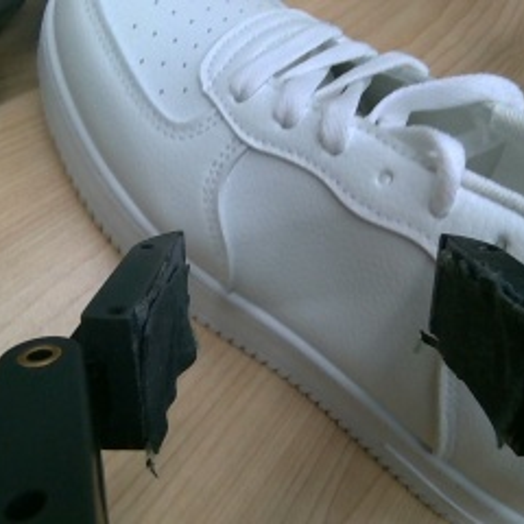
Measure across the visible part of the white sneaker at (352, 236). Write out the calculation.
Real span ≈ 11.4 cm
Edge pixels: (257, 355), (484, 75)
Span in pixels = √((484 − 257)² + (355 − 75)²) = 360 px
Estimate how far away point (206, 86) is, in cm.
14.1
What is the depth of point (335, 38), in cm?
15.1
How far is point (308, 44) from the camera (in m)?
0.15
